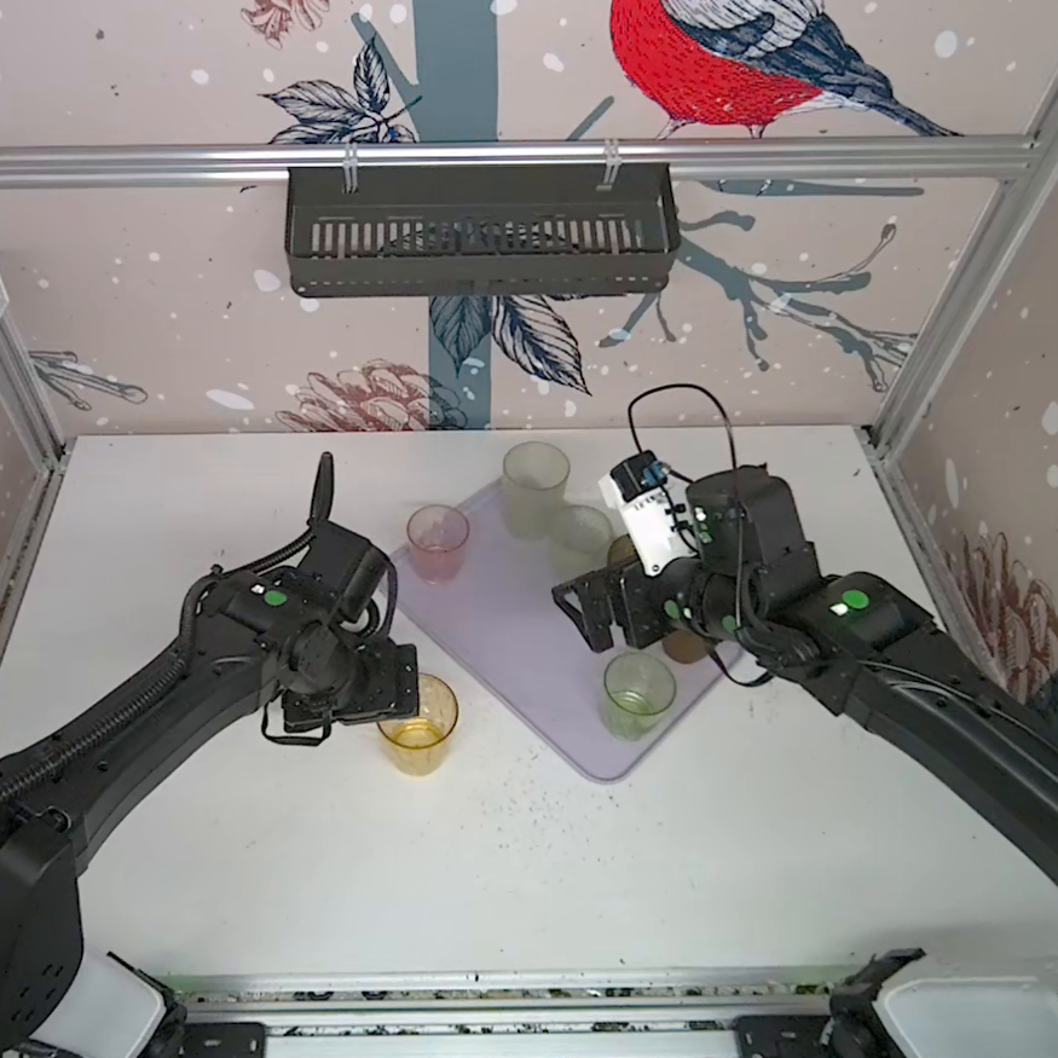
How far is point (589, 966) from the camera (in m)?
0.806
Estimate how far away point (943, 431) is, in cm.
117.2
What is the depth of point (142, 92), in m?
0.911
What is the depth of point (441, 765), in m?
0.926
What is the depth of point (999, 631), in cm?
103.6
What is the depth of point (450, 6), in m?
0.863
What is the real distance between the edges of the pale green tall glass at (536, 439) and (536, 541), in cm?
12.8
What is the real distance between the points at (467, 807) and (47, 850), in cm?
54.4
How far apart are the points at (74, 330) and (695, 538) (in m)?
0.854
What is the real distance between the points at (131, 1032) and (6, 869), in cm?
27.7
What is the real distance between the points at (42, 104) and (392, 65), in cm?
36.7
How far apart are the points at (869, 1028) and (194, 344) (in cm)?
100.4
